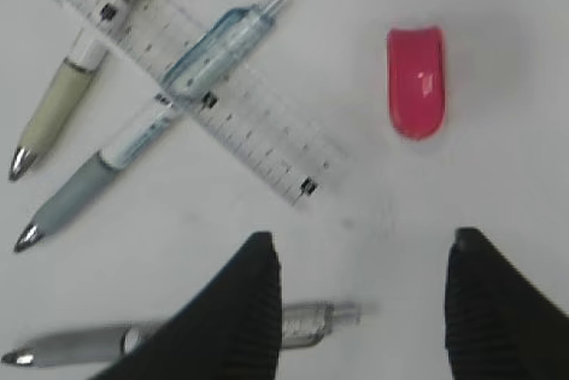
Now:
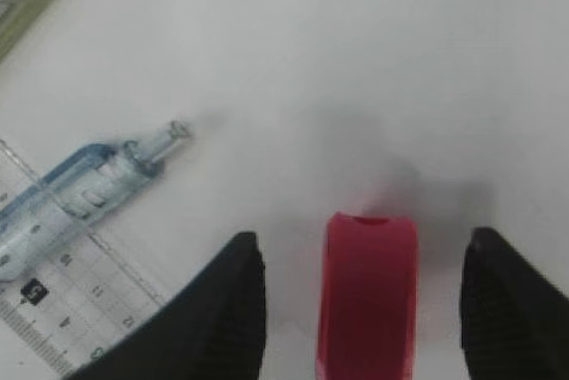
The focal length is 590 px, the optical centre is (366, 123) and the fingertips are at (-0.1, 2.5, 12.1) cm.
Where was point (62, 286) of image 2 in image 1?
[225, 94]
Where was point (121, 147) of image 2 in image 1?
[250, 8]
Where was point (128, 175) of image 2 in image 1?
[257, 24]
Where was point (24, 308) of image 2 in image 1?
[204, 111]
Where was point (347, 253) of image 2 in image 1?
[400, 47]
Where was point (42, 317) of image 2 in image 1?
[215, 115]
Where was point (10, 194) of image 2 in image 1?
[190, 41]
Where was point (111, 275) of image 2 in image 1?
[254, 86]
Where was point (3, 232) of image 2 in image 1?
[188, 66]
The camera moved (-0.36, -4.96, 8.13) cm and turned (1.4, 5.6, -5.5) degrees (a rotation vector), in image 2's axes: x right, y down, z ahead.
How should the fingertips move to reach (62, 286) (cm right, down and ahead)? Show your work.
Match in image 1: (225, 94)
Lens distortion: small
Corrected for the turn = (225, 94) rotated by (-1.4, -5.6, 5.5) degrees = (166, 91)
Shift in y = 91 − 286 = -195 px
Pixels from centre = 91 − 123 = -32 px
Depth = (focal length × move down − pixels from centre × move ahead) ÷ shift = (590 × (-4.96) − (-32) × 8.13) ÷ (-195) = (-2926.4 − (-260.16)) ÷ (-195) = -2666.24 ÷ (-195) = 13.7 cm
Right of the camera = (x − centre x) × depth ÷ focal length = (62 − 366) × 13.7 ÷ 590 = -7.1 cm
Down from the camera = (y − centre y) × depth ÷ focal length = (286 − 123) × 13.7 ÷ 590 = 3.8 cm
Offset = (right, down, depth) − fingertips = (-7.1, 3.8, 13.7) − (-0.1, 2.5, 12.1) = (-7.0, 1.3, 1.6) cm
Between the fingers? no
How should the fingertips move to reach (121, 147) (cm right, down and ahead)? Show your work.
Match in image 1: (250, 8)
Lens distortion: small
Corrected for the turn = (250, 8) rotated by (-1.4, -5.6, 5.5) degrees = (201, 7)
Shift in y = 7 − 147 = -140 px
Pixels from centre = 7 − 123 = -116 px
Depth = (focal length × move down − pixels from centre × move ahead) ÷ shift = (590 × (-4.96) − (-116) × 8.13) ÷ (-140) = (-2926.4 − (-943.08)) ÷ (-140) = -1983.32 ÷ (-140) = 14.2 cm
Right of the camera = (x − centre x) × depth ÷ focal length = (121 − 366) × 14.2 ÷ 590 = -5.9 cm
Down from the camera = (y − centre y) × depth ÷ focal length = (147 − 123) × 14.2 ÷ 590 = 0.6 cm
Offset = (right, down, depth) − fingertips = (-5.9, 0.6, 14.2) − (-0.1, 2.5, 12.1) = (-5.8, -1.9, 2.1) cm
Between the fingers? no
